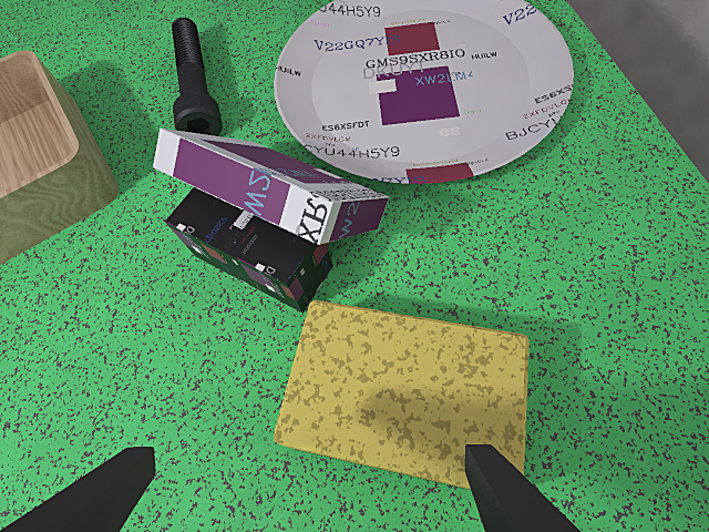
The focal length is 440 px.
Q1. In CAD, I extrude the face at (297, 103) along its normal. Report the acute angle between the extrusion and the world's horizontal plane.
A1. 66°.

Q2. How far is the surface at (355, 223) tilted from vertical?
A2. 0°.

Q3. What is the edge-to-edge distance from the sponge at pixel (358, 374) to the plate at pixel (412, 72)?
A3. 8.7 cm.

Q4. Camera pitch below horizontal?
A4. 63°.

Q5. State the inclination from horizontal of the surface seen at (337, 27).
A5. 24°.

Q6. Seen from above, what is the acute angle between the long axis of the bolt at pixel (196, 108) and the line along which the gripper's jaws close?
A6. 75°.

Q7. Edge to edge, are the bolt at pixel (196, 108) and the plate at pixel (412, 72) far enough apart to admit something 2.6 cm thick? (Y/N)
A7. Y.

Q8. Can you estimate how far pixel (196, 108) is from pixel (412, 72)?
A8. 15.4 cm.

